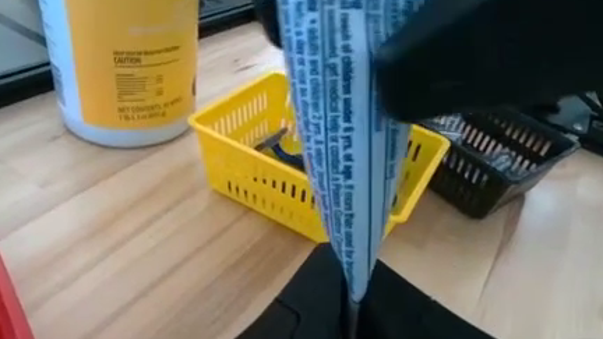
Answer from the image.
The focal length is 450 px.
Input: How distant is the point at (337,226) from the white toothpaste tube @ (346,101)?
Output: Around 2.3 cm
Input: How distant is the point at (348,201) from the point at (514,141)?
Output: Around 37.2 cm
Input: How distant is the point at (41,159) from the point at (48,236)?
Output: Around 8.0 cm
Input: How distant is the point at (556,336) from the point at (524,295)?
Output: Around 3.2 cm
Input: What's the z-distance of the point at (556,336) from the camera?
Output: Around 26.9 cm
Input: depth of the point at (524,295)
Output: Around 29.3 cm
